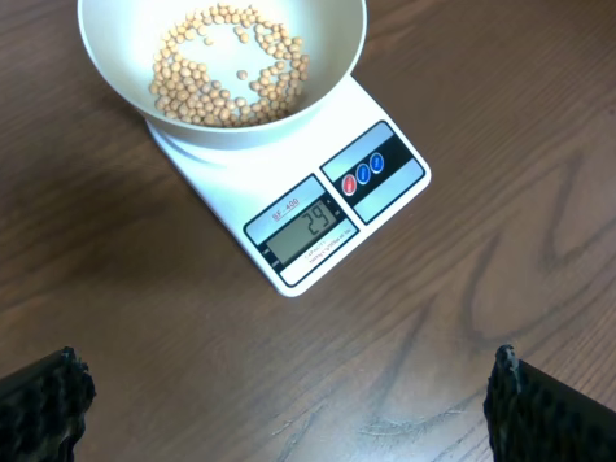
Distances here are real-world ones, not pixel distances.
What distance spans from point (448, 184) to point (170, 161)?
0.22m

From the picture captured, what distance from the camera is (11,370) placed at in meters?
0.26

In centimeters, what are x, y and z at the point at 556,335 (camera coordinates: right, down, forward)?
(18.8, 7.9, 32.2)

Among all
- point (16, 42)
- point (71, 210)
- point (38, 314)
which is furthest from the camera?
point (16, 42)

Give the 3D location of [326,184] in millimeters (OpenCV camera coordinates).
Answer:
(13, -34, 310)

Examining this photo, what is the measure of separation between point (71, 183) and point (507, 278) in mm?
335

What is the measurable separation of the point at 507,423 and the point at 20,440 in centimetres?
9.8

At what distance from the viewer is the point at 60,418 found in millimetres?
85

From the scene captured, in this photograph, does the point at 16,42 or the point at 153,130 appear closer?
the point at 153,130

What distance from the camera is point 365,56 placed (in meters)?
0.37

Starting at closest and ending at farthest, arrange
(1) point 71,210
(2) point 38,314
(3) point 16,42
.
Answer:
(2) point 38,314
(1) point 71,210
(3) point 16,42

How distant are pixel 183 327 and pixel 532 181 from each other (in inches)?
11.83

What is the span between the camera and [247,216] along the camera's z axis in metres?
0.29

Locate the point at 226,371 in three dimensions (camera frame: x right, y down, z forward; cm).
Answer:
(-5.5, 9.5, 28.1)

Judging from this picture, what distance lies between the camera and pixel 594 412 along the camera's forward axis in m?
0.07

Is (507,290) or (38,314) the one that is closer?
(38,314)

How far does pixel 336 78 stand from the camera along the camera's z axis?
0.25 meters

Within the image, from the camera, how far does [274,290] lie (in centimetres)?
30.1

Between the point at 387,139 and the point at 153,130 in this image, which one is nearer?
the point at 153,130

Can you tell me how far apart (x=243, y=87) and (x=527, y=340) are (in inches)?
10.95

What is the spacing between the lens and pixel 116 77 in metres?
0.24

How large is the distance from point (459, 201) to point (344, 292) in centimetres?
12.1

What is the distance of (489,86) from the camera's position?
376 mm
